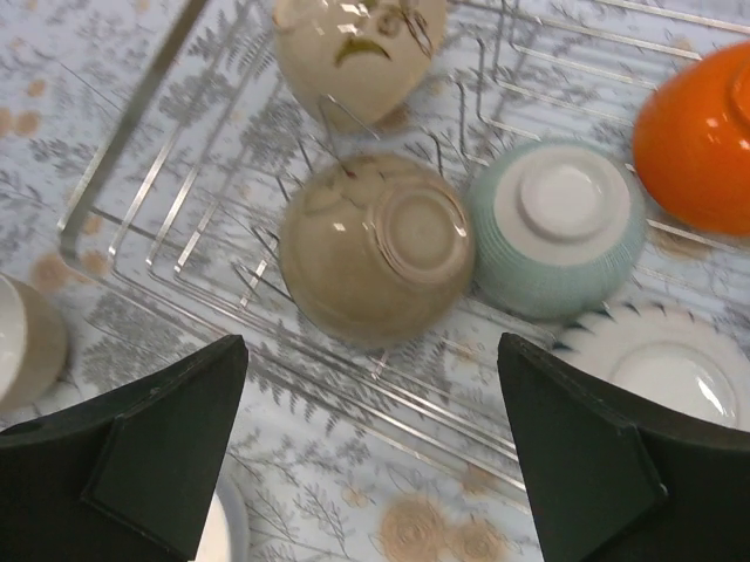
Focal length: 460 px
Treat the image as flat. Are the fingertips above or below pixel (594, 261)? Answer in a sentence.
The fingertips appear below pixel (594, 261) in the image.
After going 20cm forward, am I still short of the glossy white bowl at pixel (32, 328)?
No
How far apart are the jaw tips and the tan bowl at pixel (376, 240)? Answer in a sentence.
The fingertips are 7.0cm from the tan bowl at pixel (376, 240).
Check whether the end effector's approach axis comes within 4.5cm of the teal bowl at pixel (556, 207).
No
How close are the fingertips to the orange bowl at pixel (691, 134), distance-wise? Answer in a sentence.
That's about 22.2cm.
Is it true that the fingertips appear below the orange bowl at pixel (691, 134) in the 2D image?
Yes.
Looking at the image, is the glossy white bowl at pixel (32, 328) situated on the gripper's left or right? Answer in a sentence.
I'd say left.
